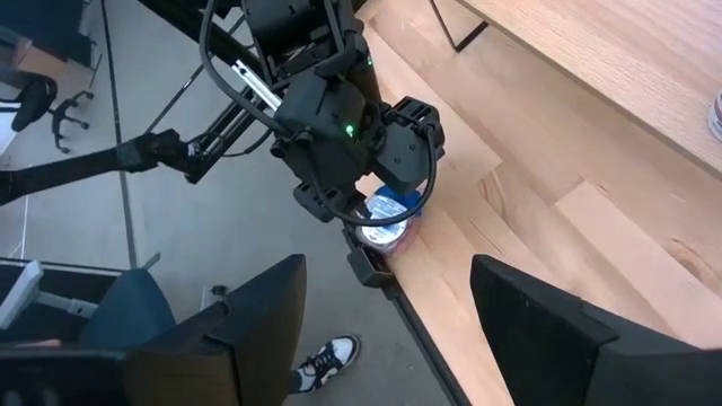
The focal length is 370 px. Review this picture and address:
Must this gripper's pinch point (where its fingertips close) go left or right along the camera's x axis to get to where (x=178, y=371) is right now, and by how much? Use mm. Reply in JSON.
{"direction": "left", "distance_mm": 32}

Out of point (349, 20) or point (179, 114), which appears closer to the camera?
point (349, 20)

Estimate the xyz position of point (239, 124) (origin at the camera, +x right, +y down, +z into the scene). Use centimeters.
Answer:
(-23.6, -16.4, 74.0)

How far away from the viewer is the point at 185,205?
227.0 centimetres

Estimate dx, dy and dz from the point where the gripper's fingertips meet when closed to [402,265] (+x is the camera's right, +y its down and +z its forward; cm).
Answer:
(4.9, 5.9, 36.9)

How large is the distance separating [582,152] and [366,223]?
10.05 inches

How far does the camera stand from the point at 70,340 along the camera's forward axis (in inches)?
54.55

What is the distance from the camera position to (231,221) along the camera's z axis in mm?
1980

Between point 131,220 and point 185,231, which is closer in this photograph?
point 185,231

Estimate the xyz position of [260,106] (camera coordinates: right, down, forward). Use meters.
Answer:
(-0.189, -0.194, 0.717)

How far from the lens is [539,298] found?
2.99 inches

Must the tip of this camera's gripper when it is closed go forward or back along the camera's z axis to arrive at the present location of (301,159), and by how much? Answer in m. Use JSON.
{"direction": "forward", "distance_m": 0.169}

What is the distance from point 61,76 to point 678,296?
528.7cm

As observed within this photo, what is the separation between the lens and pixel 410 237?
1.556 feet

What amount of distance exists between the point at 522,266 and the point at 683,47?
0.23 m

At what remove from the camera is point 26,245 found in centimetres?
349.8

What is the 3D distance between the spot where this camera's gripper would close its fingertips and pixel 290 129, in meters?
0.18

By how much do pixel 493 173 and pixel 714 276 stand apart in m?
0.22

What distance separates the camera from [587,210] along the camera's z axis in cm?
38.1

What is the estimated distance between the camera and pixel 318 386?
135.9 cm

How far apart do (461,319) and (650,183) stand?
0.774 feet

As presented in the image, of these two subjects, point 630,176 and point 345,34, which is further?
point 630,176

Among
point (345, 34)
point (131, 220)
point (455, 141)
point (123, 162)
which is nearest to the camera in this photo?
point (345, 34)

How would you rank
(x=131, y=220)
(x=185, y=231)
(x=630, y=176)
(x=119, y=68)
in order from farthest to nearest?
(x=119, y=68) > (x=131, y=220) > (x=185, y=231) > (x=630, y=176)

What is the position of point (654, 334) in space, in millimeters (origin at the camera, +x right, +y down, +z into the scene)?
(52, 22, 63)

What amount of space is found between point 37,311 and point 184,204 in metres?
1.03

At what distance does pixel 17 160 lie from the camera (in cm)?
412.5
